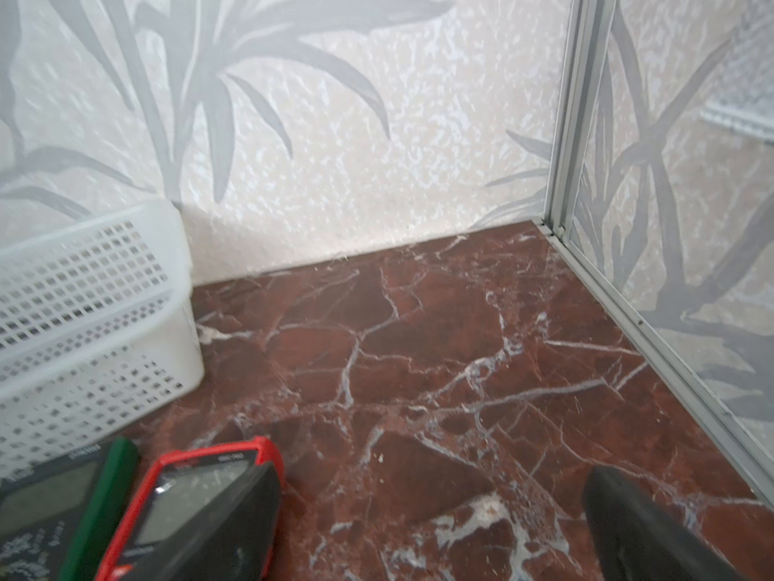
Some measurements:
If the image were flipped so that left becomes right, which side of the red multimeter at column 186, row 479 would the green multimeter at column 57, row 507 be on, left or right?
Right.
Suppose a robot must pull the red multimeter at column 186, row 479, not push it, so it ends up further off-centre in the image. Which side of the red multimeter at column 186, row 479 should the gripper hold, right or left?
Left.
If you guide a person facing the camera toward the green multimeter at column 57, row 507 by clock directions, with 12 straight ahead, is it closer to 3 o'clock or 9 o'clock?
3 o'clock.
